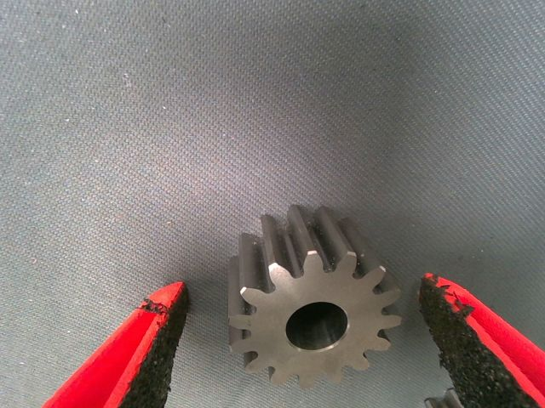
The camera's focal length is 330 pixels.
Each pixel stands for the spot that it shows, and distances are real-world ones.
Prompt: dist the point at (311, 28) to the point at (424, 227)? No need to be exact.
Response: About 63 millimeters

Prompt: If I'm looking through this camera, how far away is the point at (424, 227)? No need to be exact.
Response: About 96 millimeters

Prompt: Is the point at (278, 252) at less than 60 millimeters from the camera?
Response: Nope

